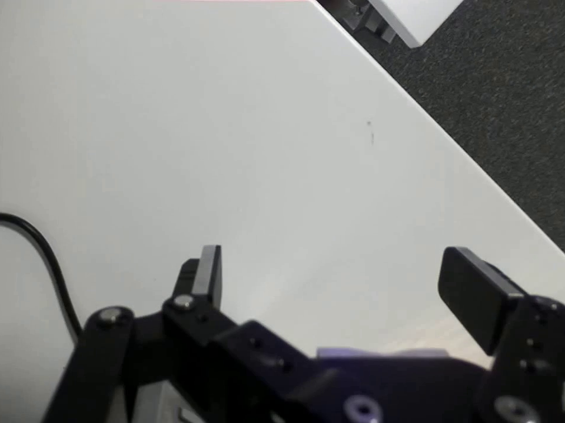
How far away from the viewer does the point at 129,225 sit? Approximately 33.1 centimetres.
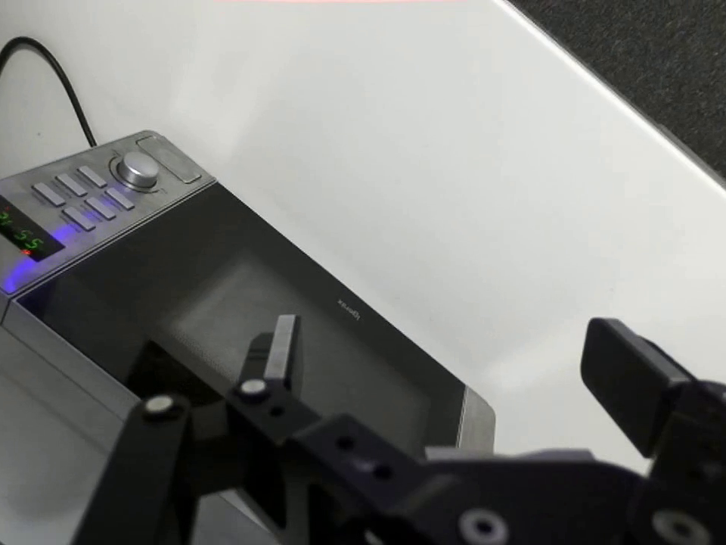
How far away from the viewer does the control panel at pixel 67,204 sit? Approximately 36.5 centimetres.
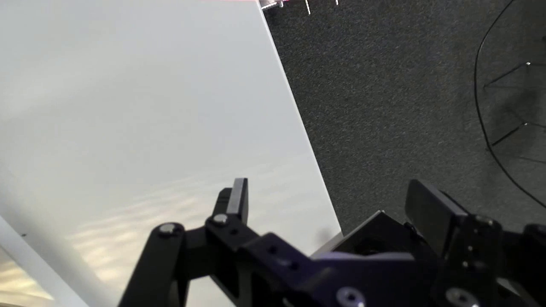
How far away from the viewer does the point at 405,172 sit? Approximately 192.4 centimetres.
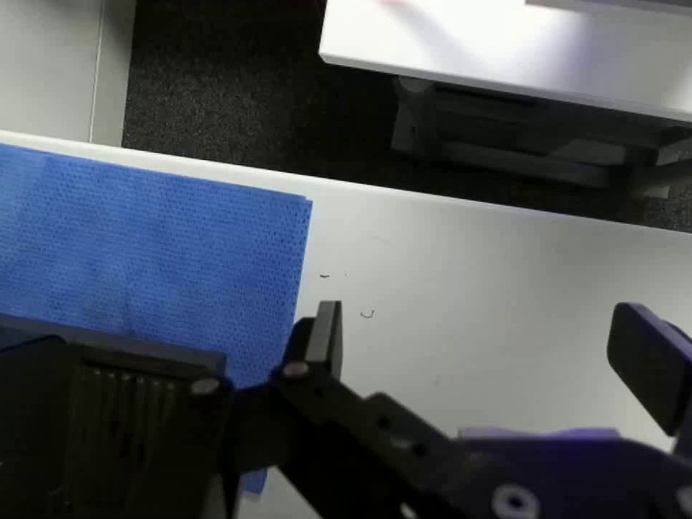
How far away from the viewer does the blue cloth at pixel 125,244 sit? Approximately 34.8 centimetres.
